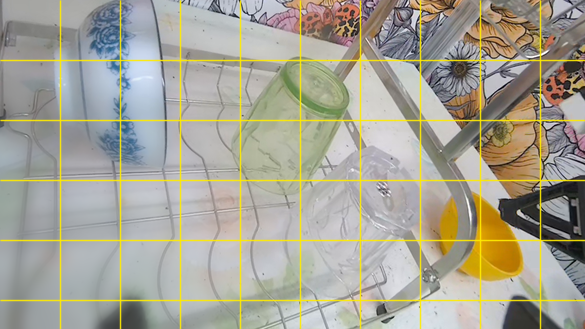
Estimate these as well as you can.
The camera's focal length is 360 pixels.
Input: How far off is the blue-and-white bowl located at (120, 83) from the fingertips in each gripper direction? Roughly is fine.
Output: left: 12 centimeters, up: 1 centimeter, forward: 14 centimeters
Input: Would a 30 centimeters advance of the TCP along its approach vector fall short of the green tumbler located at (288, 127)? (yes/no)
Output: no
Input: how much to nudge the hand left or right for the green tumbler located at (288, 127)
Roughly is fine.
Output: left: 3 centimeters
